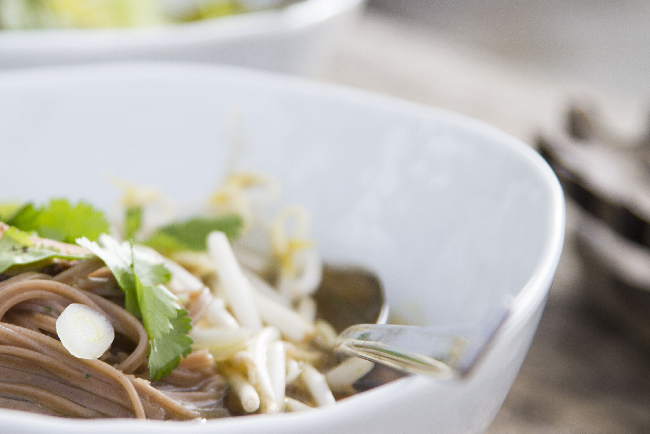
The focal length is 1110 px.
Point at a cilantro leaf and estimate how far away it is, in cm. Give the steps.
Location: (147, 300)
Edges: (106, 234), (179, 361)
Span in the image = √((179 - 106)² + (361 - 234)²) = 146 px
True span ≈ 3.6 cm
Distance from the camera = focal length · true span / span in the image = 1110 · 3.6 / 146 = 27.4 cm
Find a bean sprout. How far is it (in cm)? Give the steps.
Location: (233, 281)
Edges: (212, 232), (255, 331)
Span in the image = √((255 - 212)² + (331 - 232)²) = 108 px
True span ≈ 3.1 cm
Distance from the camera = focal length · true span / span in the image = 1110 · 3.1 / 108 = 31.9 cm
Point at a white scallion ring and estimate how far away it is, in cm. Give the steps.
Location: (84, 332)
Edges: (60, 314), (108, 348)
Span in the image = √((108 - 60)² + (348 - 314)²) = 59 px
True span ≈ 1.4 cm
Distance from the camera = focal length · true span / span in the image = 1110 · 1.4 / 59 = 26.3 cm
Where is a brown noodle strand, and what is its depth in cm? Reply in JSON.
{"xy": [29, 343], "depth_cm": 26.1}
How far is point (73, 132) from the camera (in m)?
0.370
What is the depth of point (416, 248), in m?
0.330
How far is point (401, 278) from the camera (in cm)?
33.2
